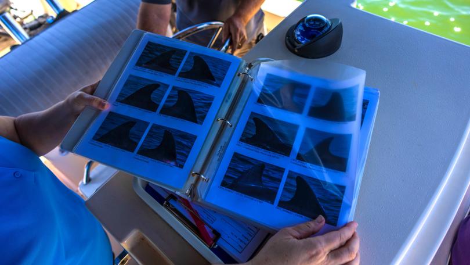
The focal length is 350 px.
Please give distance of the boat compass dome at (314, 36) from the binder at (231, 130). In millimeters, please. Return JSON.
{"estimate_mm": 301}
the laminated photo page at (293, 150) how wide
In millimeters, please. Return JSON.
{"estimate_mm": 217}
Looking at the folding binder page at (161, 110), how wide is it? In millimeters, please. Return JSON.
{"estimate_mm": 185}
